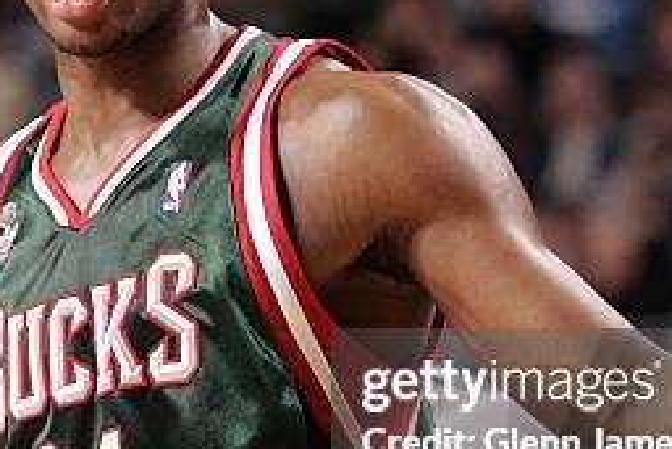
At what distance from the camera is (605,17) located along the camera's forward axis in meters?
22.5

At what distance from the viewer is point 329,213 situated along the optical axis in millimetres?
6483

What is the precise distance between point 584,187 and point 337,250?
13.4 metres

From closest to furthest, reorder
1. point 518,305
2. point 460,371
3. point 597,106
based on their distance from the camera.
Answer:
point 518,305, point 460,371, point 597,106

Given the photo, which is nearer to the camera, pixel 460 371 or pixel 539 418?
pixel 539 418

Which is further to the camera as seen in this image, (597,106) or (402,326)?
(597,106)

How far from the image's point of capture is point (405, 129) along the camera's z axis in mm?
6376

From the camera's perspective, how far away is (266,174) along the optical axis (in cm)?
658

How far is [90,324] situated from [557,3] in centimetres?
1598

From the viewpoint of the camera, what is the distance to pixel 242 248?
21.4ft

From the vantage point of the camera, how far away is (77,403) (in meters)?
6.70

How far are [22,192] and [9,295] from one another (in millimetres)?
271

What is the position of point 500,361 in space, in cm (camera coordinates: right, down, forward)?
(19, 16, 628)

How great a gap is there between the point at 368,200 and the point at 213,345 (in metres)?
0.28

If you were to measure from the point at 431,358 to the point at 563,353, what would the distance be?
2.50 feet

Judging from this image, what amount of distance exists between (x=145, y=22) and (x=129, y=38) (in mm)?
29

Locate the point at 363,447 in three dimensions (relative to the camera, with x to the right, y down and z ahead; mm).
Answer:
(34, 274, 6609)

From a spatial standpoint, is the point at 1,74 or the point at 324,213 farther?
the point at 1,74

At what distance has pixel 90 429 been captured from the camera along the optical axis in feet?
22.0

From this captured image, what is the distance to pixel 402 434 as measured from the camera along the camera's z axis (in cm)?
675

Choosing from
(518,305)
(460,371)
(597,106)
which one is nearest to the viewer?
(518,305)

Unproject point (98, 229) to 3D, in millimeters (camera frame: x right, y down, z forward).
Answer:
(-302, 7, 6842)

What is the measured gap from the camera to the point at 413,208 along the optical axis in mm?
6353
